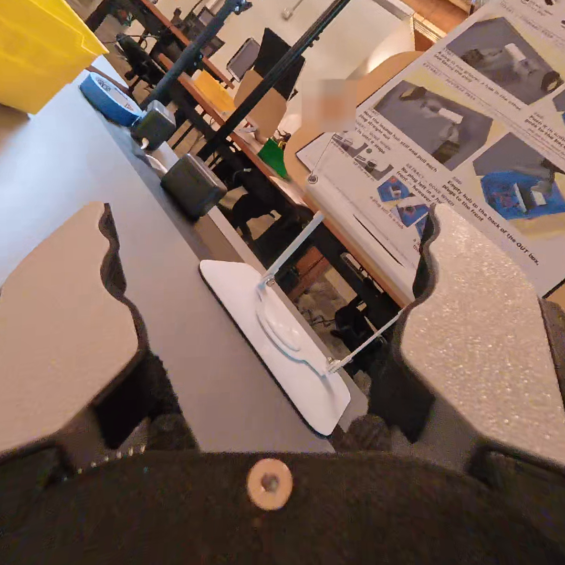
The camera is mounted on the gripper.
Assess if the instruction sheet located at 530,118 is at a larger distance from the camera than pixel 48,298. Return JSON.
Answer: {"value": true}
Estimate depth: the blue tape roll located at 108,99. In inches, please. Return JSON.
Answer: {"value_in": 20.7}
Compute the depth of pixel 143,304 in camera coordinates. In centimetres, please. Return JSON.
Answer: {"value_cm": 31.0}
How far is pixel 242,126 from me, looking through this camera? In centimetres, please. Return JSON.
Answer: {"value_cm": 192.6}
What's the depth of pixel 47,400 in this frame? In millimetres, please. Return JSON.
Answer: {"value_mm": 66}
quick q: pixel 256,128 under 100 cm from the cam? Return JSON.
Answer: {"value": false}
